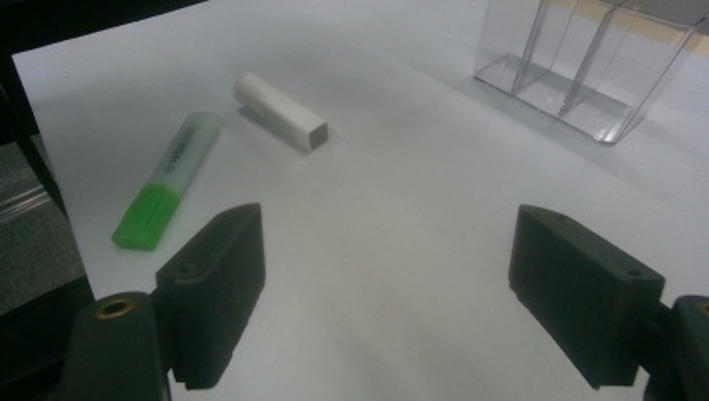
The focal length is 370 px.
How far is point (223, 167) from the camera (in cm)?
25.8
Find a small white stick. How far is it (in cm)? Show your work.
Position in the image: (280, 111)
Edges: (271, 126), (290, 97)
Apparent size = √((290 − 271)² + (126 − 97)²) = 35 px
Physical size ≈ 2.6 cm
Distance from the camera = focal length × physical size ÷ apparent size = 370 × 2.6 ÷ 35 = 27.5 cm
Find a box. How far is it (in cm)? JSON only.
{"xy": [584, 76], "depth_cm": 24.4}
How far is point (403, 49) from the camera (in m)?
0.354
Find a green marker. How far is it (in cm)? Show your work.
Position in the image: (166, 179)
Edges: (152, 172), (185, 190)
Apparent size = √((185 − 152)² + (190 − 172)²) = 38 px
Physical size ≈ 2.4 cm
Distance from the camera = focal length × physical size ÷ apparent size = 370 × 2.4 ÷ 38 = 23.4 cm
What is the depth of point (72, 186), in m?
0.253
